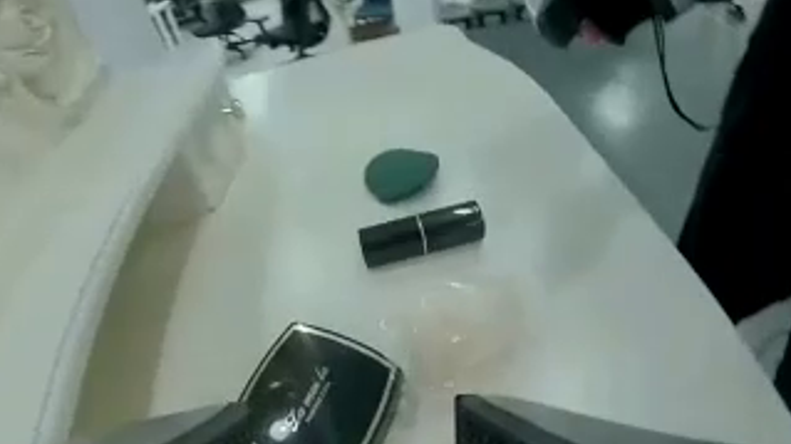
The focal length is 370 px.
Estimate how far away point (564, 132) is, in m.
0.278
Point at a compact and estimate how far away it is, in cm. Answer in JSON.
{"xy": [326, 405], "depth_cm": 15.6}
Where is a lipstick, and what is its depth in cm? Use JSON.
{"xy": [422, 236], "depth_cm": 21.3}
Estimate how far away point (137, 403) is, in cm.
19.5
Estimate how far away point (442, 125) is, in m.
0.320
